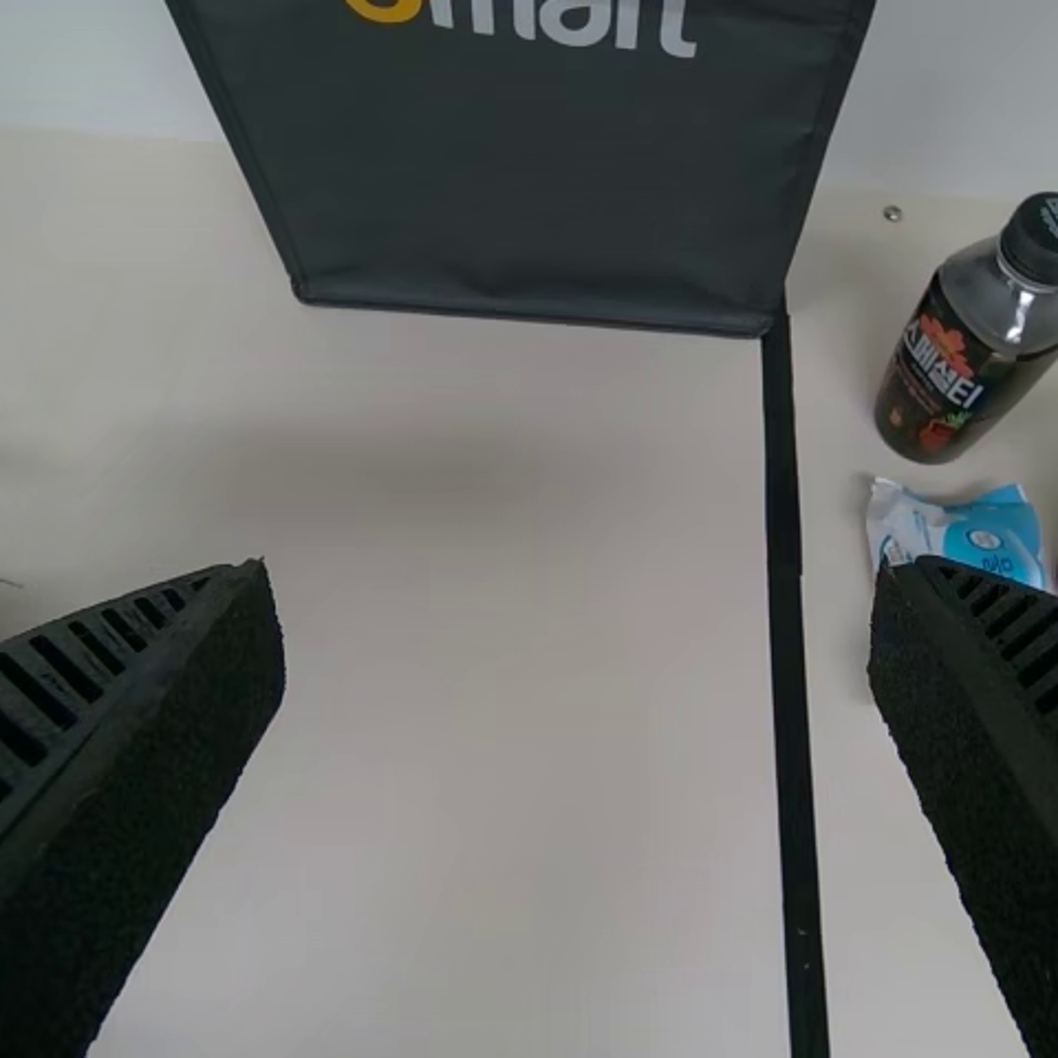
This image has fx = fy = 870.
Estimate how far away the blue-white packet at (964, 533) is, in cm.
43.5
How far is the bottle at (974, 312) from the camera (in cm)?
41.7
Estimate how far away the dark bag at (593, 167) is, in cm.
43.1
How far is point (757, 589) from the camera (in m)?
0.466
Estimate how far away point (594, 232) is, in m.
0.469
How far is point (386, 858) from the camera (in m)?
0.396
